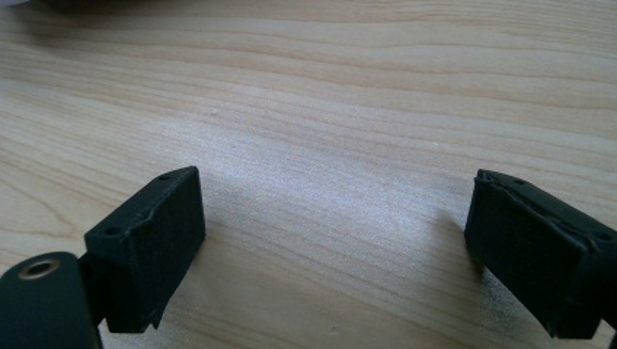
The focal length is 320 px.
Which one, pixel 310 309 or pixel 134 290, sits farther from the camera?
pixel 310 309

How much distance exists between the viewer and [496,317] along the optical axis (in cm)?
8.9

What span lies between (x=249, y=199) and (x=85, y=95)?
83 millimetres

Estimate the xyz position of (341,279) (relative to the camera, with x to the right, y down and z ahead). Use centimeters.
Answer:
(1.0, 3.1, 9.4)

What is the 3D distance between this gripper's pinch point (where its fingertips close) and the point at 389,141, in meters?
0.028

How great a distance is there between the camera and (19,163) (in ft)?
0.366

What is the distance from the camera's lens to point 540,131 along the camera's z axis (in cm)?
11.8

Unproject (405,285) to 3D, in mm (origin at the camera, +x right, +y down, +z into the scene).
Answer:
(29, 33, 93)

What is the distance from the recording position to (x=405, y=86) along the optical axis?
128 millimetres

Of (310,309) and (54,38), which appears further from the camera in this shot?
(54,38)

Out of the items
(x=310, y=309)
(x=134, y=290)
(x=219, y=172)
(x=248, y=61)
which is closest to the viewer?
(x=134, y=290)

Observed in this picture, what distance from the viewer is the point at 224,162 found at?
0.112 m

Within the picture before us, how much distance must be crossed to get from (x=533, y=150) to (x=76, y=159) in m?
0.165

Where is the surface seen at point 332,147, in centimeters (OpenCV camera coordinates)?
(0.9, -1.0, 11.4)

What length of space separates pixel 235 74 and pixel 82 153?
6.4cm

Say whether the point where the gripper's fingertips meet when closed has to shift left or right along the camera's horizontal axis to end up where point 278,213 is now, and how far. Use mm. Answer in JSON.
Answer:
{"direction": "left", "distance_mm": 18}

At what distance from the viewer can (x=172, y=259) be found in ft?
0.240

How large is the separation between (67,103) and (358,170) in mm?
116

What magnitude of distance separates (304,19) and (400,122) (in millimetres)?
69

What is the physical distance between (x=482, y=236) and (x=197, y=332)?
0.267ft

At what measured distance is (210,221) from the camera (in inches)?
4.01

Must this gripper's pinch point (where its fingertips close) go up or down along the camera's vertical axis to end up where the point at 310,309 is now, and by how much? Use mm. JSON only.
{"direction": "down", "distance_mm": 32}

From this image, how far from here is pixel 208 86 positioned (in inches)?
5.02

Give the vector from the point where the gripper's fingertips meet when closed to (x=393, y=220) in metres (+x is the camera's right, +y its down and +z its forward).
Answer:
(0.019, 0.008, -0.010)

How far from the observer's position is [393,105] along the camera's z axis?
4.85 inches

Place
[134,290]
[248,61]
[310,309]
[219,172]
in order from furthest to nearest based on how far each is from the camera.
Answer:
[248,61]
[219,172]
[310,309]
[134,290]

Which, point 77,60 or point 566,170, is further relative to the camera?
point 77,60
